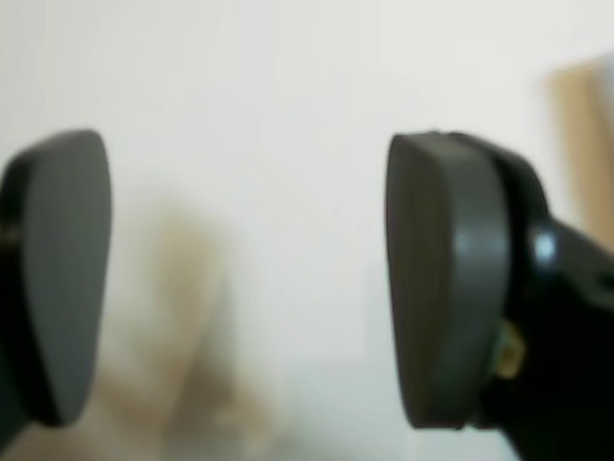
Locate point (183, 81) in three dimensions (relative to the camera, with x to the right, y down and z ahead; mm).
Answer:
(-51, -61, 283)

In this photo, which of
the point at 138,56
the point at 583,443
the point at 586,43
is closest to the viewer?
the point at 583,443

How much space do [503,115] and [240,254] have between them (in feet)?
0.372

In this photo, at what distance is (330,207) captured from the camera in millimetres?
255

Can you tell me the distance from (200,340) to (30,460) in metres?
0.127

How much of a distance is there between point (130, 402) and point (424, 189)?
0.248 m

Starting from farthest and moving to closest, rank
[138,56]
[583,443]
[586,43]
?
[138,56] → [586,43] → [583,443]

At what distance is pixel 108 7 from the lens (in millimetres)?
300

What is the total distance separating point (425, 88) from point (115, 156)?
0.470 feet

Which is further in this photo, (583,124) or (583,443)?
(583,124)

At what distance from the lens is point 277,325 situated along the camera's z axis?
10.67 inches

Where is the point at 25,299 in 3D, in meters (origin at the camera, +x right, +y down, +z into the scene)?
(-0.034, 0.008, 0.083)

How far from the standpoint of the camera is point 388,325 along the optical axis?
0.810 feet

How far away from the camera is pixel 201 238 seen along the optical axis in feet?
0.937

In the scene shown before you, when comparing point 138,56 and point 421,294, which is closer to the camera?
point 421,294

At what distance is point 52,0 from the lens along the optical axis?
316 millimetres

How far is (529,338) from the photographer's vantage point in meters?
0.090

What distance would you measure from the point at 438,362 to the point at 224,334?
0.201 metres

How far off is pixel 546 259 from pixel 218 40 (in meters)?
0.214

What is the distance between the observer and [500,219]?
0.085 metres

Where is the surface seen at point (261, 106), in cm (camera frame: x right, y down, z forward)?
(-1.8, -4.8, 26.6)

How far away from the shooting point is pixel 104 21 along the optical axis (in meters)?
0.302
